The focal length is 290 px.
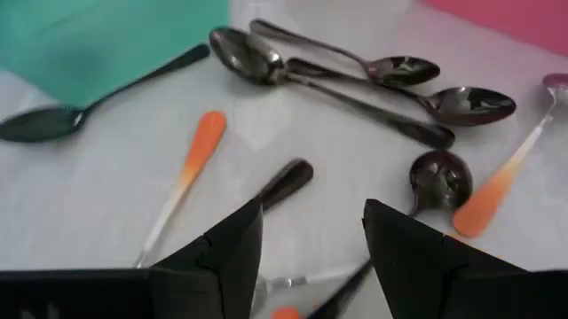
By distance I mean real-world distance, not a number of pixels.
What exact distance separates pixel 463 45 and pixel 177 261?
0.286 metres

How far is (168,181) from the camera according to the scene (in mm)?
201

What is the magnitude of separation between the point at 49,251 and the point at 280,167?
0.159 meters

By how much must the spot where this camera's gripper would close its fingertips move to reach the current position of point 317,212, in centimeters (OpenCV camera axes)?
(0.9, 1.3, 7.6)

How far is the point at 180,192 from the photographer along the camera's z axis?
0.196 meters

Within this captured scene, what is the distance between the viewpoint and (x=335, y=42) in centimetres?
25.7

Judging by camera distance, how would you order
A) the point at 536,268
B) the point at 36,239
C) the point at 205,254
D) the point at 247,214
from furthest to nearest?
the point at 36,239, the point at 536,268, the point at 247,214, the point at 205,254

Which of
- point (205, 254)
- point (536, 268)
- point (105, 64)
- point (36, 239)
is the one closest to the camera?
point (205, 254)

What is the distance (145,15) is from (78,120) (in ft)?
0.319

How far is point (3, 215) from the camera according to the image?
0.195m

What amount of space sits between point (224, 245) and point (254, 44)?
19.9 cm

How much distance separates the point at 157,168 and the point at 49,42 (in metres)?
0.110

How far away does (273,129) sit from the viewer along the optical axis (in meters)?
0.217

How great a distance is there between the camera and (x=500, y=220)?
0.582ft

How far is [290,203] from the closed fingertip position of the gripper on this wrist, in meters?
0.081

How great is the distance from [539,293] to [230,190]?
0.173 metres

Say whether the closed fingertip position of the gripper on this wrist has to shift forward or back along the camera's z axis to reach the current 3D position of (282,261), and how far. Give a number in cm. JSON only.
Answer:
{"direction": "forward", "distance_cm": 6.3}

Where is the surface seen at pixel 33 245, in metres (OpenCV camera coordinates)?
(-0.165, 0.054, 0.185)

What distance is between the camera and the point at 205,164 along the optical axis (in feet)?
0.675

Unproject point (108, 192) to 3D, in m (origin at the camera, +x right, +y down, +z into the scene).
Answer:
(-0.125, 0.021, 0.200)

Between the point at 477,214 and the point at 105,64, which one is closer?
the point at 477,214

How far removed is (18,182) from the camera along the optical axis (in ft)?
0.679

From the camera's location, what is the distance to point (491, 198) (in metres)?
0.179

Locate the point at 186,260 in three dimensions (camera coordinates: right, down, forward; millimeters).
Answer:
(-22, 21, 62)

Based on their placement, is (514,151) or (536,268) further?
(514,151)

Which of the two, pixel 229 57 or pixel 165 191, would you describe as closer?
pixel 165 191

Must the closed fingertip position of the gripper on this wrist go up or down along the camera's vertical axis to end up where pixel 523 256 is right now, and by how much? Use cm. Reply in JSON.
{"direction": "down", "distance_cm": 3.6}
